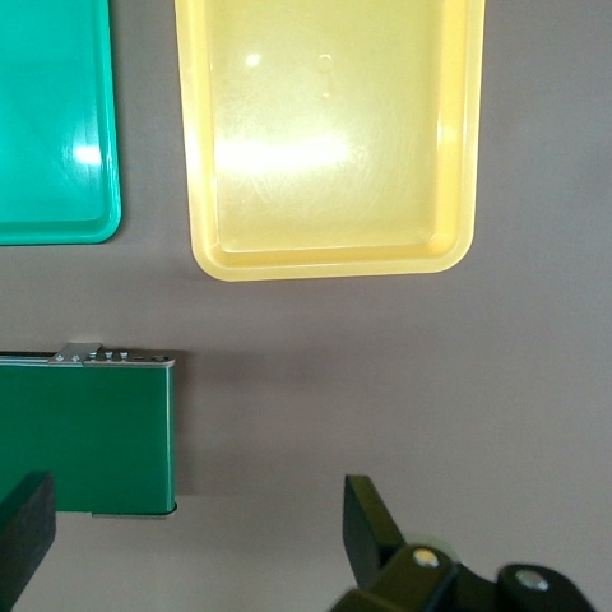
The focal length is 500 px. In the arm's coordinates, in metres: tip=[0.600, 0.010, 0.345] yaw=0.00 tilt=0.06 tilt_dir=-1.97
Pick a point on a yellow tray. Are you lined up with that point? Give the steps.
Yellow tray: at (330, 111)
Going straight down, the gripper lands at: (230, 308)
Gap right in the picture ≈ 0.097 m
Gap up in the picture ≈ 0.189 m
Picture right, in the arm's axes = (cos(yaw), sin(yaw)) = (cos(0.00), sin(0.00)) = (1.000, 0.000)
Picture up, in the arm's axes = (-sin(yaw), cos(yaw)) = (0.000, 1.000)
Move = gap right × picture right + gap up × picture up = 0.097 × (1.000, 0.000) + 0.189 × (0.000, 1.000) = (0.097, 0.189) m
New position = tip + move = (0.600, 0.010) + (0.097, 0.189) = (0.697, 0.199) m
Distance to move = √(0.097² + 0.189²) = 0.212 m
Lined up (within 0.02 m)? 0.212 ≥ 0.02, so no
